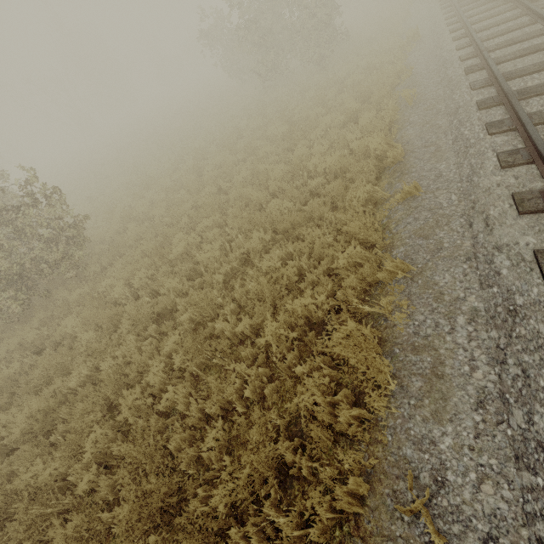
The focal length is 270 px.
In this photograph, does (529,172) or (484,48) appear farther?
(484,48)

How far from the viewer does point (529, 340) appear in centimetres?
281

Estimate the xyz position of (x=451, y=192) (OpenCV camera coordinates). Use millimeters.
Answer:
(3204, -1416, 4848)

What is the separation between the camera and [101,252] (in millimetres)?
9648

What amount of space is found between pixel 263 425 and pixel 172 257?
501cm

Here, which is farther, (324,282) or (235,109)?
(235,109)

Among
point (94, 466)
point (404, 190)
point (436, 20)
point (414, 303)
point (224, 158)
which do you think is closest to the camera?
point (414, 303)

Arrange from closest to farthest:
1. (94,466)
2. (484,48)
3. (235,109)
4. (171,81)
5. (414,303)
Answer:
(414,303), (94,466), (484,48), (235,109), (171,81)

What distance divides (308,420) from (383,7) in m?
30.4

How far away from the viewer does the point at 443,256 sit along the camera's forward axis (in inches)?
159

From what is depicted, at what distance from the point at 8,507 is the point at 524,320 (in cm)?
757

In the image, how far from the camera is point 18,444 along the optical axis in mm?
5340

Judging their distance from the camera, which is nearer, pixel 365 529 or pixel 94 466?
pixel 365 529

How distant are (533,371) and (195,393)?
171 inches

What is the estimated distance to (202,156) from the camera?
42.9 feet

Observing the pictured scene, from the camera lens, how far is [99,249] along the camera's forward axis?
32.2 feet

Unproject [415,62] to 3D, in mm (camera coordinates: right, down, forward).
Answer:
(5451, -7974, 10352)

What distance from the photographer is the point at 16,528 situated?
356 cm

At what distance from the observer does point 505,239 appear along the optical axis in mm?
3678

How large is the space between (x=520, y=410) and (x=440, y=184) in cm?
400

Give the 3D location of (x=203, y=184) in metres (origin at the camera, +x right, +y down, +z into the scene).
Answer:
(-2.61, -3.36, 10.38)

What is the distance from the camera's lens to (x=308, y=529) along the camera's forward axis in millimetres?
2764
